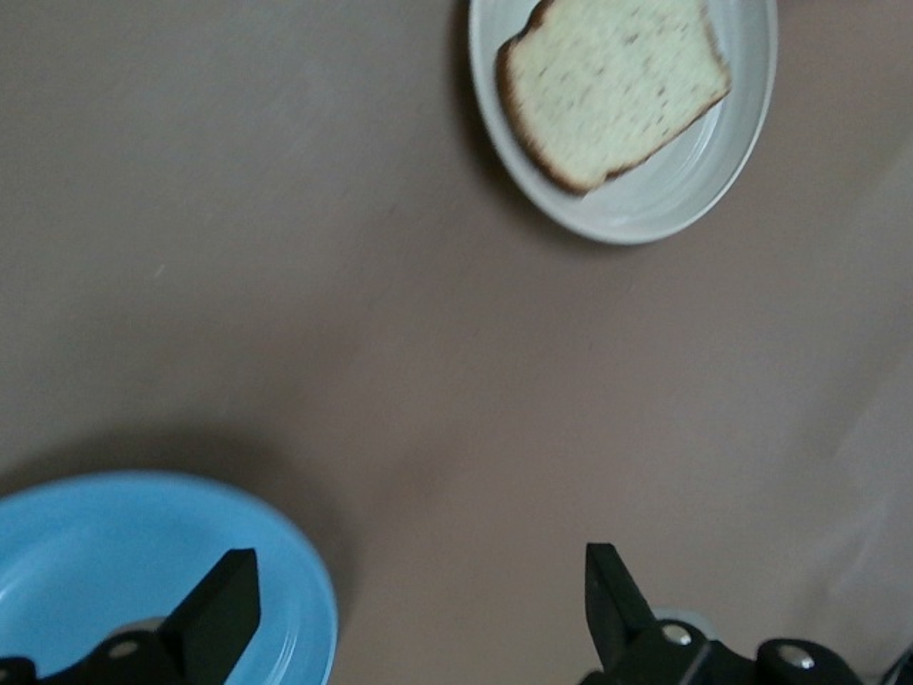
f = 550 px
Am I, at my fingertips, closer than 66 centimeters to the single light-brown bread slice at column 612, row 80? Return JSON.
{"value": true}
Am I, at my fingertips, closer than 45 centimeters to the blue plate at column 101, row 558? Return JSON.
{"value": true}
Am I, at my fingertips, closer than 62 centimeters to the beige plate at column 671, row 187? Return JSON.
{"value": true}
